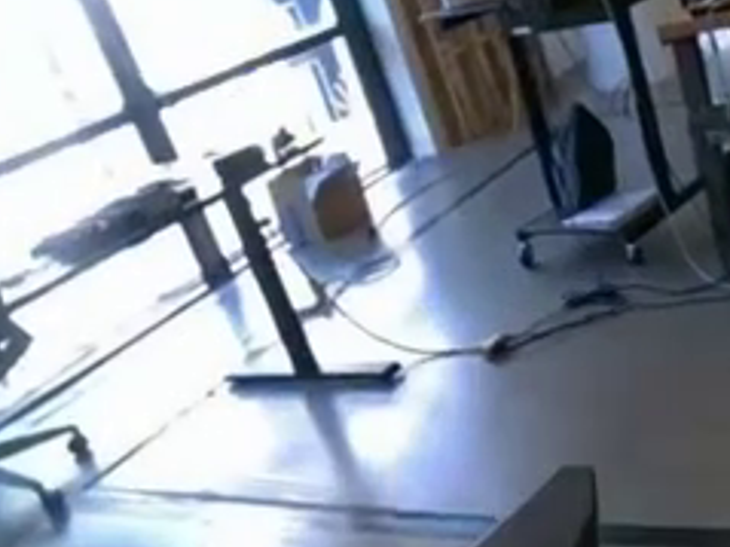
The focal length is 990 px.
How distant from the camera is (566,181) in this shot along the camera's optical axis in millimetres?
3723

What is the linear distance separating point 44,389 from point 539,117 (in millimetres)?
2013

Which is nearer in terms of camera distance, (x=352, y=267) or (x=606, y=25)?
(x=606, y=25)

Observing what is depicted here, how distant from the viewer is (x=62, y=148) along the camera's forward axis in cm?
427.9

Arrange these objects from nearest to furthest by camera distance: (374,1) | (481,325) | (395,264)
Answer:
(481,325), (395,264), (374,1)

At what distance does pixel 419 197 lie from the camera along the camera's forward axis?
5145 millimetres

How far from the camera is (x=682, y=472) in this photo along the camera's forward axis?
2184 millimetres

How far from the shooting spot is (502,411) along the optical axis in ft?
9.11

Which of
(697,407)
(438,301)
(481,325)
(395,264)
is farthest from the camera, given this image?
(395,264)

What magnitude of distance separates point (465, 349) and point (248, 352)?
0.92 metres

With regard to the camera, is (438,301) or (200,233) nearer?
(438,301)

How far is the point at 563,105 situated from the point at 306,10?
1.83 m

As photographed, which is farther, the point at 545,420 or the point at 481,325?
the point at 481,325

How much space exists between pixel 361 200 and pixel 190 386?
54.54 inches

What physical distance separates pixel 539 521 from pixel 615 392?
2.65 m

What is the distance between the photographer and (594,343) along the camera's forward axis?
2958mm

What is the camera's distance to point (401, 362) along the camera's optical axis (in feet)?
10.90

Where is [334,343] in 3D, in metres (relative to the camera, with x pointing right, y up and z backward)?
(-0.091, -0.251, -3.654)

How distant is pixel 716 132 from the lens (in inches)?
110.06

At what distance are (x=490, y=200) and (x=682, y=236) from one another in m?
1.42

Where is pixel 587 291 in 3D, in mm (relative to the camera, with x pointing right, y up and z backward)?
(758, -59, -3328)

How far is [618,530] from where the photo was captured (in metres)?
2.08

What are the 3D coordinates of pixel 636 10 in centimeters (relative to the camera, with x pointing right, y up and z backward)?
(94.1, 92.1, -338.7)
